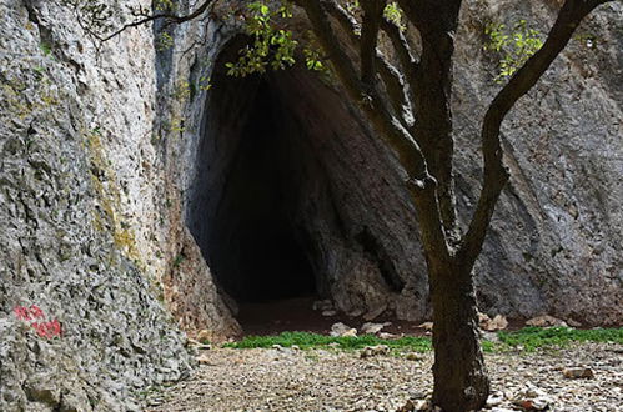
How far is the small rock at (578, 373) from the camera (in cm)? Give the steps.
Opposite edges: (562, 373), (593, 372)
Physical span ≈ 36.8 cm
Apparent span = sqrt((593 - 562)^2 + (373 - 372)^2) = 31 px
Focal length ≈ 540 px
Distance = focal length * physical span / apparent span = 540 * 36.8 / 31 = 641.0 cm
